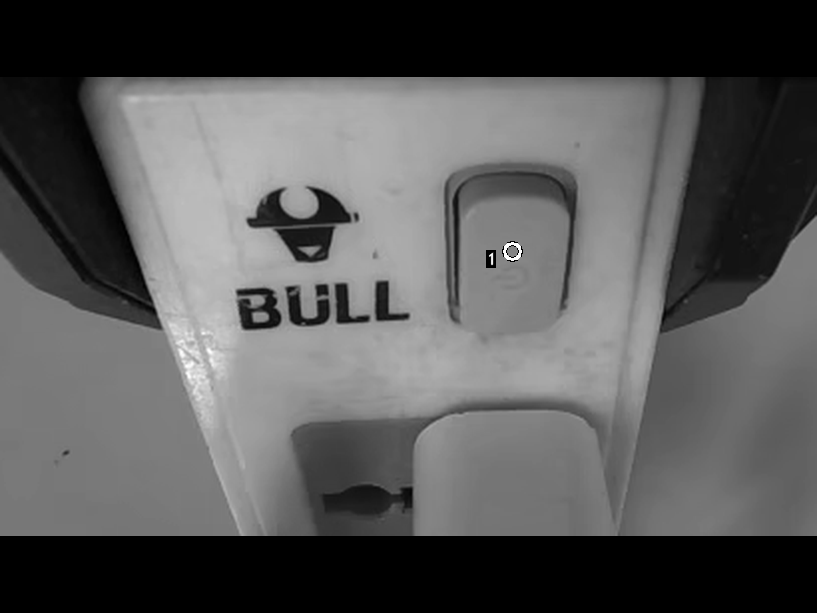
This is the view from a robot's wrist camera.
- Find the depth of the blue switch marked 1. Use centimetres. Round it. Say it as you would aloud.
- Eight centimetres.
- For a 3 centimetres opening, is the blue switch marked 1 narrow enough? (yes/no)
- Yes.
